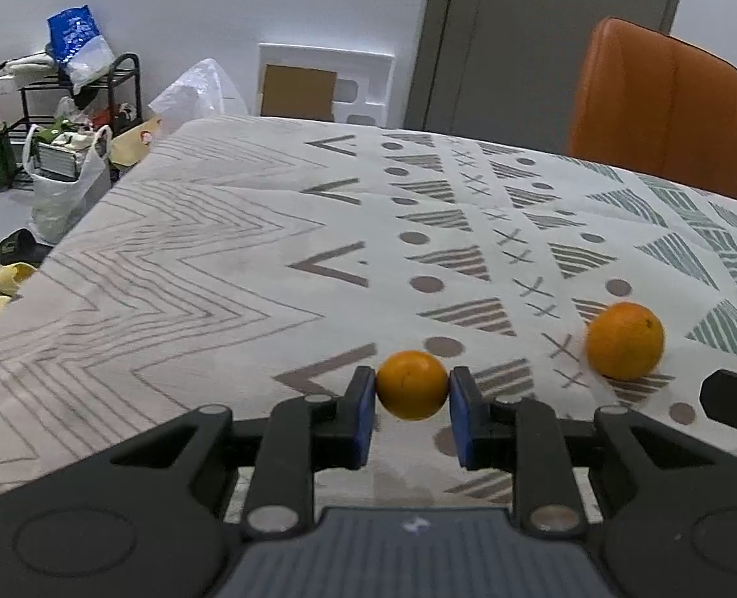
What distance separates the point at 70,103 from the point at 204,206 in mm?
1550

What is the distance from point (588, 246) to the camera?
29.1cm

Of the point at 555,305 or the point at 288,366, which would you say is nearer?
the point at 288,366

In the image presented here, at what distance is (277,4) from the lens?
1.328 metres

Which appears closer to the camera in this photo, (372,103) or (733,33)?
(733,33)

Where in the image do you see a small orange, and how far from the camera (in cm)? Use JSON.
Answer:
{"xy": [412, 384], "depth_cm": 13.7}

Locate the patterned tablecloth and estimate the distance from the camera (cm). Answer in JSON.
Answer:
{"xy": [226, 246], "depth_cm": 26.3}

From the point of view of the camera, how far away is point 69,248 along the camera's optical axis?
0.246 meters

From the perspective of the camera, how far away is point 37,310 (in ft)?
0.673

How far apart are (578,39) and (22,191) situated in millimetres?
2165

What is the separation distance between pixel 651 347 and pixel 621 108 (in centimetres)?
53.7

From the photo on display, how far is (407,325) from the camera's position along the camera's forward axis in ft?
0.746

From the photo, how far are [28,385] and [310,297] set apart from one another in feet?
0.475

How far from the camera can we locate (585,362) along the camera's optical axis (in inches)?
8.79

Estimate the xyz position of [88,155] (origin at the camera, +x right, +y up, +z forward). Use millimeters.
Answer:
(-858, 412, 1232)

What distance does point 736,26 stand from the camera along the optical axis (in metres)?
0.933

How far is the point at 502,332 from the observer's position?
230 millimetres

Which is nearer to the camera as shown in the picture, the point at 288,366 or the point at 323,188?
the point at 288,366

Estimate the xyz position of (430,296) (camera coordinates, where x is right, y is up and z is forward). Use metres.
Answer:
(0.032, 0.001, 0.248)
